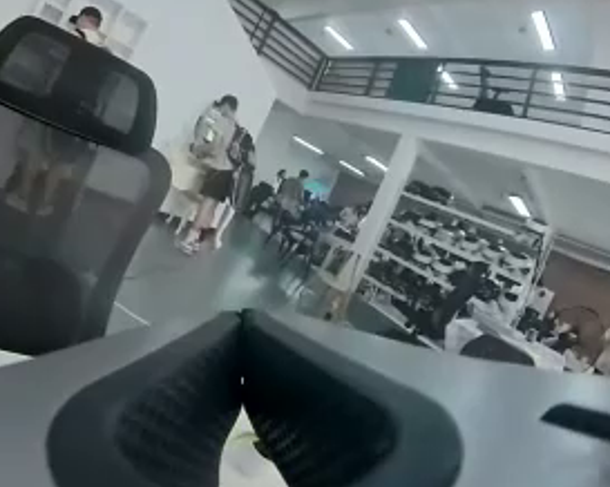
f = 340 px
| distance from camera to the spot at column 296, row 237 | 552 centimetres |
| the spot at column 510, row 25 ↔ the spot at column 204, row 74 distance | 590 centimetres |
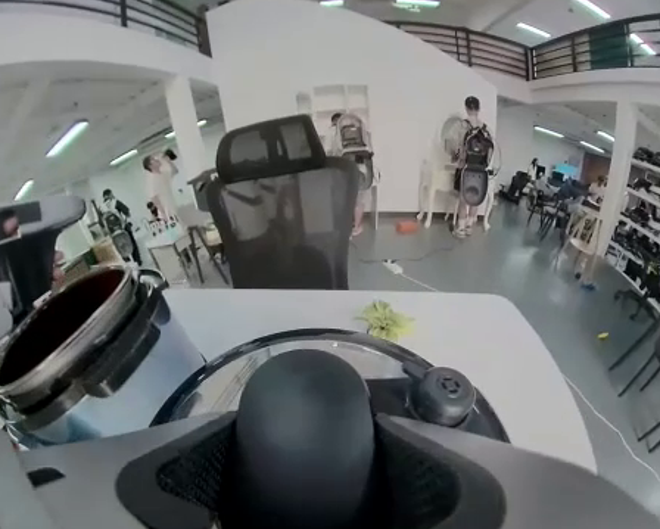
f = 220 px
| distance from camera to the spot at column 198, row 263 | 201 centimetres |
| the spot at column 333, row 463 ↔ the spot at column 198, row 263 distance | 235 centimetres |
